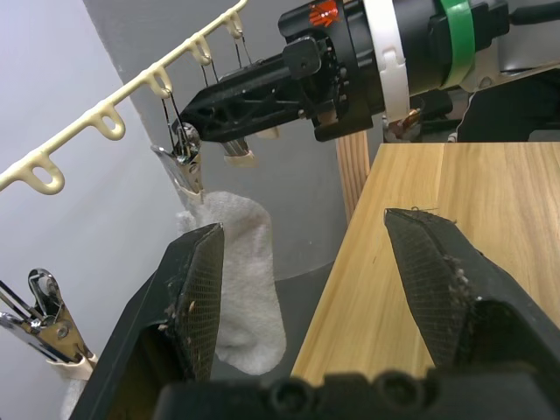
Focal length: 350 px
Input: How much farther off is the point at (341, 324) than the point at (485, 24)?
A: 6 centimeters B: 17 centimeters C: 10 centimeters
Output: B: 17 centimeters
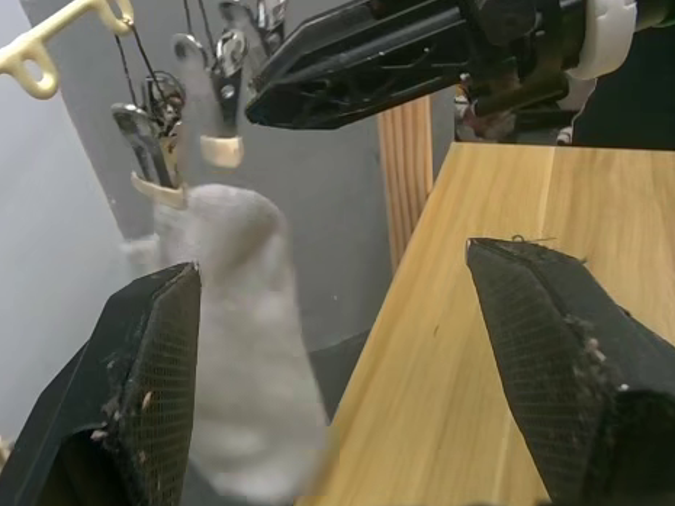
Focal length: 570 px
Input: How much farther off is the point at (423, 76) than the point at (105, 335)?
A: 20 centimeters B: 40 centimeters C: 10 centimeters
Output: C: 10 centimeters
